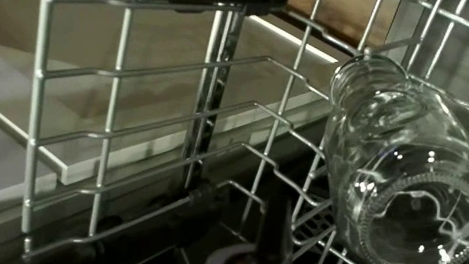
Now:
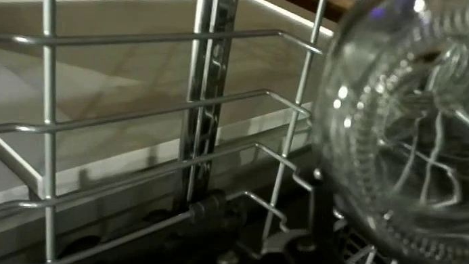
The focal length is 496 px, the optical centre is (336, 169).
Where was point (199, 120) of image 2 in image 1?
[201, 126]
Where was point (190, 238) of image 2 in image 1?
[187, 218]
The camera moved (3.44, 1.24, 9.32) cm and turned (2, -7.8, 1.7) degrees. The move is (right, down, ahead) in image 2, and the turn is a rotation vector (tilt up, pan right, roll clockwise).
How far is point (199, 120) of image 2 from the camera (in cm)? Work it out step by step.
Same point in image 1: (201, 126)
Lens distortion: small
Corrected for the turn = (201, 126) rotated by (-2, 7.8, -1.7) degrees = (271, 147)
Disparity in x = 271 - 199 = 72 px
Pixels from centre = 271 - 336 = -65 px
Depth = (focal length * move right - pixels from centre * move ahead) / disparity = (496 * 3.44 - (-65) * 9.32) / 72 = (1706.24 - (-605.8)) / 72 = 2312.04 / 72 = 32.1 cm
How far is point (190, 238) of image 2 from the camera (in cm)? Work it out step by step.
Same point in image 1: (187, 218)
Lens distortion: small
Corrected for the turn = (187, 218) rotated by (-2, 7.8, -1.7) degrees = (259, 237)
Disparity in x = 259 - 190 = 69 px
Pixels from centre = 259 - 336 = -77 px
Depth = (focal length * move right - pixels from centre * move ahead) / disparity = (496 * 3.44 - (-77) * 9.32) / 69 = (1706.24 - (-717.64)) / 69 = 2423.88 / 69 = 35.1 cm
